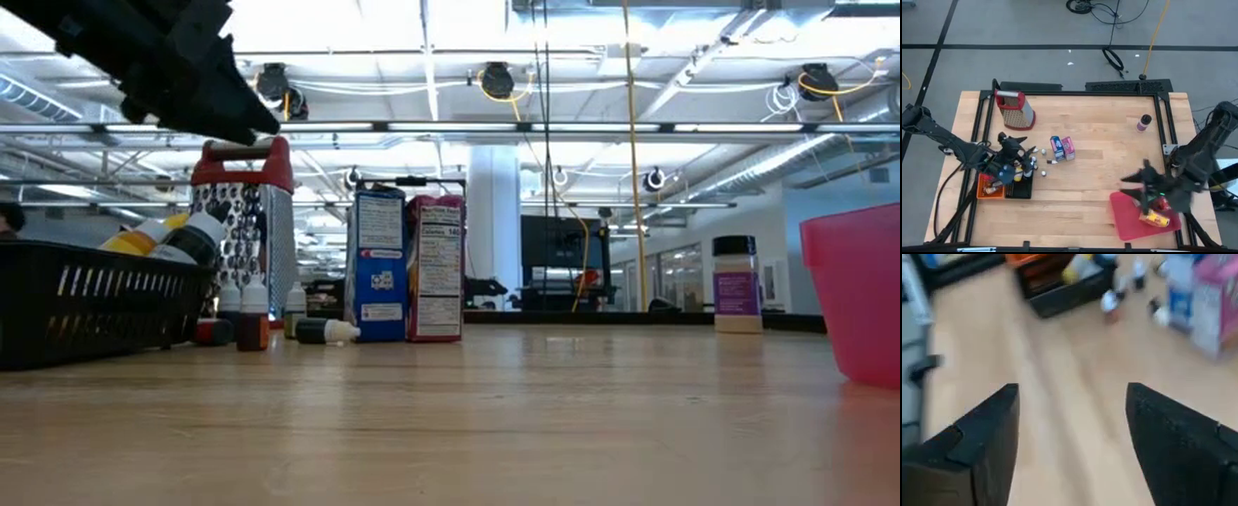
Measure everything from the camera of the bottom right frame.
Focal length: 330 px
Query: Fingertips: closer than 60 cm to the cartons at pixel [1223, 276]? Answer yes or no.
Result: yes
